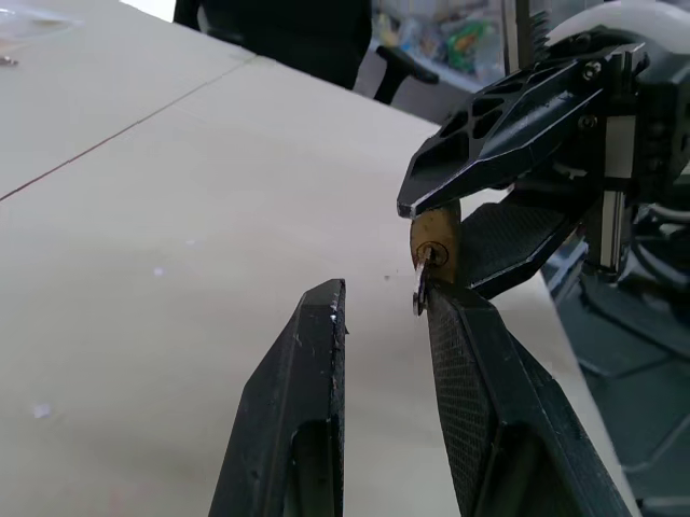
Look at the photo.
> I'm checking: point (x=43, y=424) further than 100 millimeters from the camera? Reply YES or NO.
YES
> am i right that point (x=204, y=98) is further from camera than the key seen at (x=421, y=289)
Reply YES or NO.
YES
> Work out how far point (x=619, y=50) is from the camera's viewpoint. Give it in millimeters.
120 millimeters
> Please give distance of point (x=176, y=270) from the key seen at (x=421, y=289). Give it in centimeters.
17.5 centimeters
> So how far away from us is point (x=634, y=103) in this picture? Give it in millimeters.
118 millimeters
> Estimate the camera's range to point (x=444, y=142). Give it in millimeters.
106 millimeters
